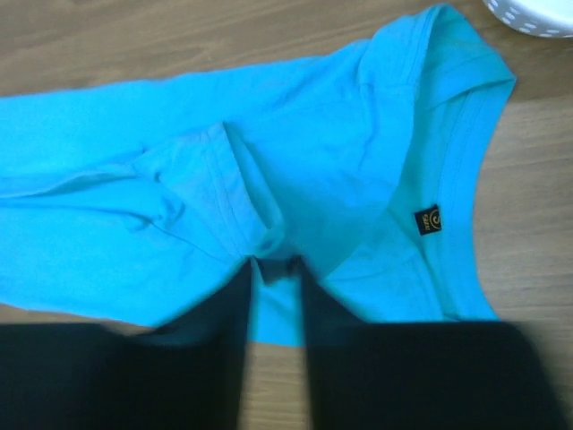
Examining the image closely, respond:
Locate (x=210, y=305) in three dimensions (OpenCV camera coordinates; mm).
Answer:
(-21, 23, 93)

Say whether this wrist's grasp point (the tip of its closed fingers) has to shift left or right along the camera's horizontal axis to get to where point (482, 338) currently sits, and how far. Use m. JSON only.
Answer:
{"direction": "right", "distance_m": 0.024}

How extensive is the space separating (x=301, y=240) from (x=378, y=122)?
0.094m

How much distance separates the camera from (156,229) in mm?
301

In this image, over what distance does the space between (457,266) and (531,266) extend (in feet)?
0.145

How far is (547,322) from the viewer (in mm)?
226

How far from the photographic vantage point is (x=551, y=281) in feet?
0.730

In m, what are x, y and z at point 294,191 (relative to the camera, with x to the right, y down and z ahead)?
(0.004, -0.018, 0.253)

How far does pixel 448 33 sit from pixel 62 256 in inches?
14.75

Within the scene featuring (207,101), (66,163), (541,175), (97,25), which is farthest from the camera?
(66,163)

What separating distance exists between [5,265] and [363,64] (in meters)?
0.401

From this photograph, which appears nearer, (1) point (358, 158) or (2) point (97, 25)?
(1) point (358, 158)

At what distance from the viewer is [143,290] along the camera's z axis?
1.031 feet

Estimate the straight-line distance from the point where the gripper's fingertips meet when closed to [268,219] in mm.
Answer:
84

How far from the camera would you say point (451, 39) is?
21.8 cm

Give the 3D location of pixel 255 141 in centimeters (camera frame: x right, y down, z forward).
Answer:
(-2.5, -5.6, 26.2)

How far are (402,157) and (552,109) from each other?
3.65 inches

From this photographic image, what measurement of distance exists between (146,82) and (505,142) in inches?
10.56

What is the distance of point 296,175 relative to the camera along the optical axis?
254 millimetres

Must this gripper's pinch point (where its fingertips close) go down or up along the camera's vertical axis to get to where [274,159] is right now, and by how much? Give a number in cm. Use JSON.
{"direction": "up", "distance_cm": 6.2}

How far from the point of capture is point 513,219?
224 millimetres

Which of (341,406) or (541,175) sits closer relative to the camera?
(341,406)

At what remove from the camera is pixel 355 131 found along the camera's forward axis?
237mm

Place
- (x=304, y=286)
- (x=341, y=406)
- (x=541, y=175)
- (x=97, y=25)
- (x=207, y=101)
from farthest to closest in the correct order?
(x=97, y=25) > (x=207, y=101) > (x=541, y=175) > (x=304, y=286) > (x=341, y=406)

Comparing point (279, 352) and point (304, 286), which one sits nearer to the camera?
point (304, 286)

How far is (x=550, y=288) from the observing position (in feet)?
0.732

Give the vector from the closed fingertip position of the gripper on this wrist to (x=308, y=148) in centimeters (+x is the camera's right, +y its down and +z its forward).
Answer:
(2.0, -6.9, 10.3)
